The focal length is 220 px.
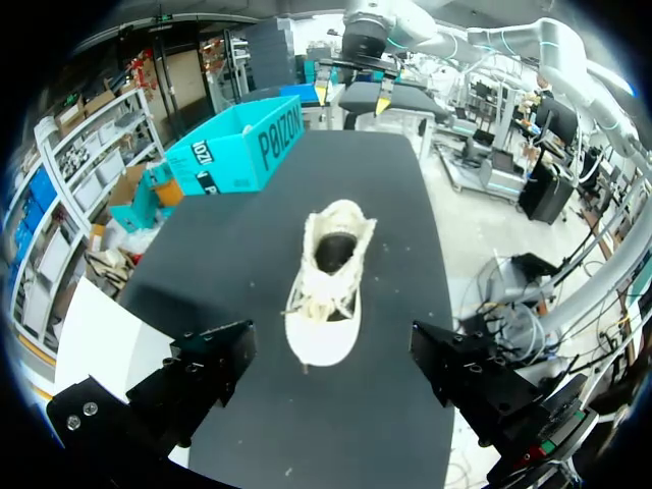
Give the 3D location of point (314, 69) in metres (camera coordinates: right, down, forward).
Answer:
(-0.191, -1.622, 1.390)

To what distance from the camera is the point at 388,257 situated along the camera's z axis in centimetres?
35.6

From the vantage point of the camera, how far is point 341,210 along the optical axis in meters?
0.374

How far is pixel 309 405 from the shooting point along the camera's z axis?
0.219m

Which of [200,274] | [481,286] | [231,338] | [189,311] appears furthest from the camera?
[481,286]

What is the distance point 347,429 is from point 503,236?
5.834 ft

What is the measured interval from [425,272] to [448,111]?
372.0cm

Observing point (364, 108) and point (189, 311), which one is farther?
point (364, 108)

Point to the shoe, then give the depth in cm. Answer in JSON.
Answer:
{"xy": [328, 286], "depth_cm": 23.6}

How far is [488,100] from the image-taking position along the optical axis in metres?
2.247

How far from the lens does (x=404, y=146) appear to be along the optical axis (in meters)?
0.632

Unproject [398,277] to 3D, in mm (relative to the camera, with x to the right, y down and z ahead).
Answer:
(100, 40, 331)

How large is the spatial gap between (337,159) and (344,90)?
177.8cm

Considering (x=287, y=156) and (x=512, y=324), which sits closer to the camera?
(x=287, y=156)

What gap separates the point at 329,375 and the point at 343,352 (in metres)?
0.043

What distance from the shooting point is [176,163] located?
0.424 metres

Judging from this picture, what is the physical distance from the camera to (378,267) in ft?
1.131

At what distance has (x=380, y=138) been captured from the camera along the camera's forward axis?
0.674m
